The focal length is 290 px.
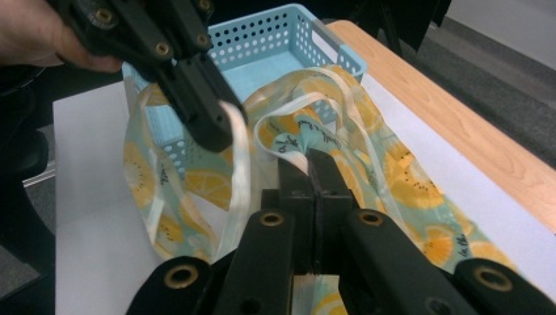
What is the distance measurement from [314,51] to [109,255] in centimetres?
40.6

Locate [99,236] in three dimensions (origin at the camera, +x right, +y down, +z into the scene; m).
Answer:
(-0.212, 0.095, 0.336)

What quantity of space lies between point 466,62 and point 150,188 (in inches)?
69.15

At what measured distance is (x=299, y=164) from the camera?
0.103m

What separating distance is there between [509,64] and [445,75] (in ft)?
1.071

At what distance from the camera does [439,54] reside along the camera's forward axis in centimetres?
154.5

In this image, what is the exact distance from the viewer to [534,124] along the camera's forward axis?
122.2cm

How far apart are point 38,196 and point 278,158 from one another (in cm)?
135.6

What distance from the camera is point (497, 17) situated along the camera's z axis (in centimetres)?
141.6

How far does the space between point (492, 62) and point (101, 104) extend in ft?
5.808

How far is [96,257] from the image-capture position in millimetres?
321

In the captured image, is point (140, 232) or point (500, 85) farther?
point (500, 85)

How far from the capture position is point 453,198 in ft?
1.081

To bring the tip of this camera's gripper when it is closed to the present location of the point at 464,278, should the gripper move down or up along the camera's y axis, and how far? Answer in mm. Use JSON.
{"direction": "down", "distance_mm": 17}

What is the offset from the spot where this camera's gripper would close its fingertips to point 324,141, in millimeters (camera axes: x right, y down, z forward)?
(14, -14, 28)

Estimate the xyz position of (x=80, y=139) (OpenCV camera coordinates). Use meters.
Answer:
(-0.299, -0.026, 0.430)

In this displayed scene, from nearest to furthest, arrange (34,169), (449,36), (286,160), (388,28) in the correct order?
(286,160)
(34,169)
(388,28)
(449,36)

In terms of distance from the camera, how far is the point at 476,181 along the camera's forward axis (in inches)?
13.39

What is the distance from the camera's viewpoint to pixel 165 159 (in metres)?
0.215

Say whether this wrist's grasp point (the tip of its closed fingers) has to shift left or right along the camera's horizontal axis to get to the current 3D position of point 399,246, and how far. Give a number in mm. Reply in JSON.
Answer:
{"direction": "right", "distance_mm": 18}

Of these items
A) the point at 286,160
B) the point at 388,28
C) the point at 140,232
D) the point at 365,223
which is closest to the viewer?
the point at 365,223

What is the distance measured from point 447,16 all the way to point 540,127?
82.9 centimetres

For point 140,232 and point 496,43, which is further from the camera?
point 496,43

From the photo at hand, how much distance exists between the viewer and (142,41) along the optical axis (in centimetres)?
11.1

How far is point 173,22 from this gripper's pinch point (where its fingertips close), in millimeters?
91

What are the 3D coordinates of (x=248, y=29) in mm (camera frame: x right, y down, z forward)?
(-49, -215, 479)

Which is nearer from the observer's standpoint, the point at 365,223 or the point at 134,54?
the point at 365,223
